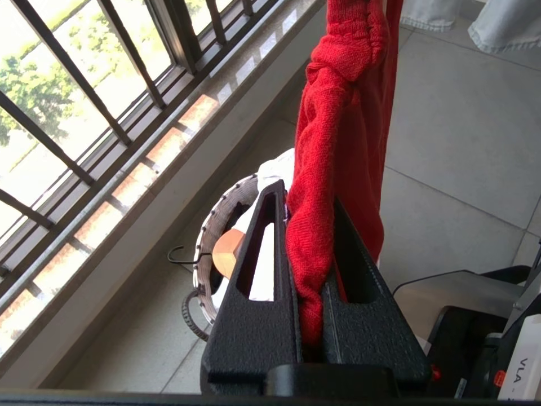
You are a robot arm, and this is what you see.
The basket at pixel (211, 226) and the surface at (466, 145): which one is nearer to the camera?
basket at pixel (211, 226)

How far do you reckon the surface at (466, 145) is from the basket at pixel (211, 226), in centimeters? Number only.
86.8

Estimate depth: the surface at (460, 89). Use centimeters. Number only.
125.1

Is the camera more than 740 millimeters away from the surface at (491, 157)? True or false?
true

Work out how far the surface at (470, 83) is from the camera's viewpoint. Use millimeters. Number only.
1259

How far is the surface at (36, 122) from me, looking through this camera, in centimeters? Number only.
70.9

